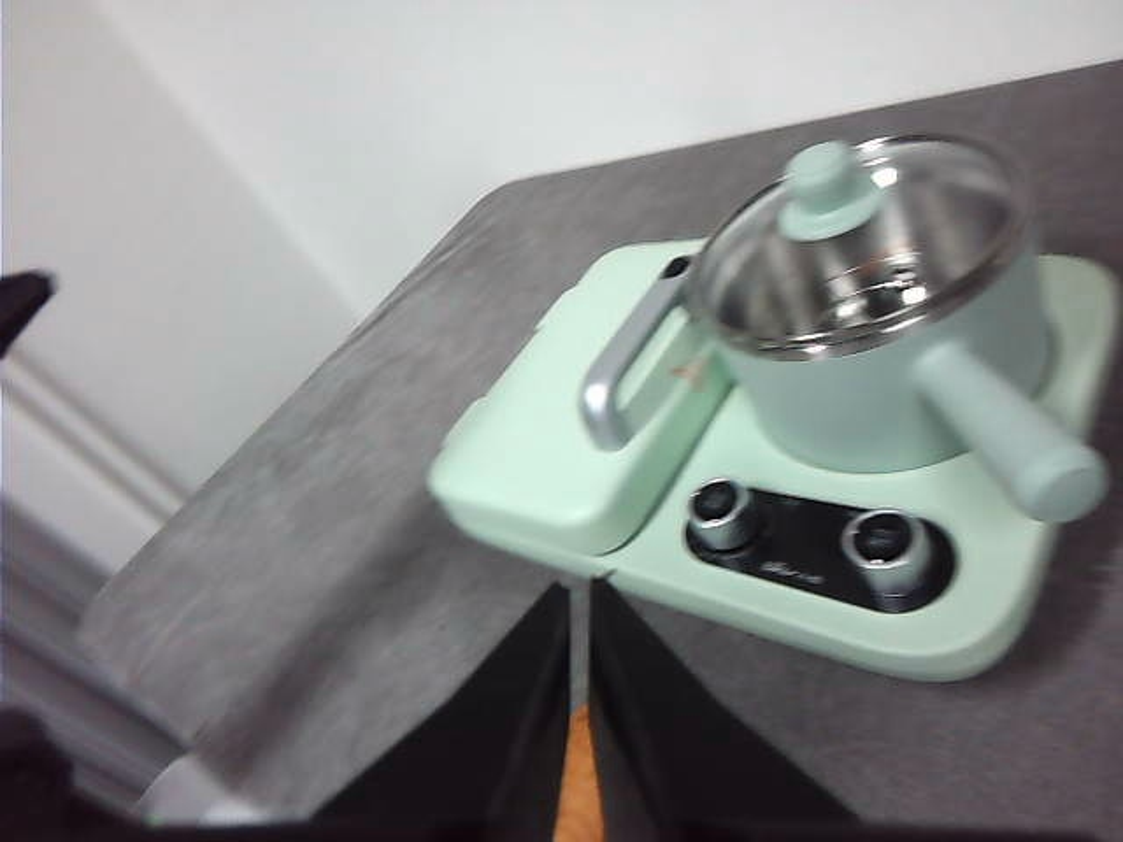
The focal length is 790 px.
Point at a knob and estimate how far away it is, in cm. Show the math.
Pixel: (723, 513)
Endpoints: (723, 479), (723, 549)
Span in pixels = 549 - 479 = 70 px
Physical span: about 3.6 cm
Depth = focal length * physical span / span in pixels = 790 * 3.6 / 70 = 40.6 cm
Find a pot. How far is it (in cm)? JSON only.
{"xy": [867, 297], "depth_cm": 35.8}
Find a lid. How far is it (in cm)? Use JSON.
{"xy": [883, 232], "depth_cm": 36.0}
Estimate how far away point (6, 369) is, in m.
1.252
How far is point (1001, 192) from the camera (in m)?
0.345
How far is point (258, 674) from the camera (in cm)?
59.8
